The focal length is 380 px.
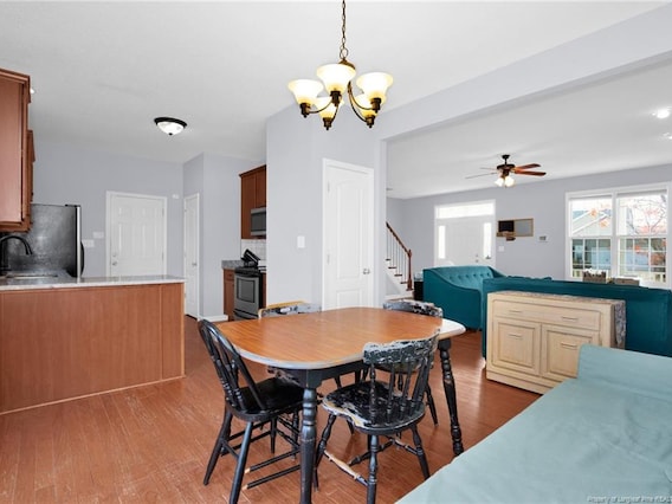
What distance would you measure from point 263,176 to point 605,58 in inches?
168

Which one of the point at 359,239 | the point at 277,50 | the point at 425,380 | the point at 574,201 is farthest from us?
the point at 574,201

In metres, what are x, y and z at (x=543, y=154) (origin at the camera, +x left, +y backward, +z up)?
(-3.19, -5.78, 1.50)

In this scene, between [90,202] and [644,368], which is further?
[90,202]

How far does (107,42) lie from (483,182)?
24.0 ft

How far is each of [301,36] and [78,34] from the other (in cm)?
154

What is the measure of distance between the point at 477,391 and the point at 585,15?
9.13 feet

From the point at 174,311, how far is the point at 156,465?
1560 millimetres

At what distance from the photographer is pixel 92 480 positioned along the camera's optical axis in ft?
6.21

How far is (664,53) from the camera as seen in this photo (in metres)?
2.26

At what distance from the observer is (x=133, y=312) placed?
318 cm

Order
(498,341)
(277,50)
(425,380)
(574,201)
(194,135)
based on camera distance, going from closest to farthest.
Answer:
(425,380) < (277,50) < (498,341) < (194,135) < (574,201)

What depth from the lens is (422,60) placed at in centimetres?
290

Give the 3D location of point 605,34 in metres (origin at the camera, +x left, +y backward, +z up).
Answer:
(-1.76, -2.46, 1.42)

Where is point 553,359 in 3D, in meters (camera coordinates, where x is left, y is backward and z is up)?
(-1.74, -3.02, -0.86)

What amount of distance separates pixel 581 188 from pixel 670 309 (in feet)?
16.8

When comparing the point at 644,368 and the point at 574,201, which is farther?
the point at 574,201

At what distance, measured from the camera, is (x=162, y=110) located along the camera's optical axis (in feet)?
13.3

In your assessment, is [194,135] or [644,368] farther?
[194,135]

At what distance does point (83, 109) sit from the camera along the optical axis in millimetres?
4040

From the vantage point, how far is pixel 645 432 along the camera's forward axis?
1.60 meters

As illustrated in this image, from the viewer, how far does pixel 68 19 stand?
7.98 feet

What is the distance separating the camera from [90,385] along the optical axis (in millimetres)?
2997
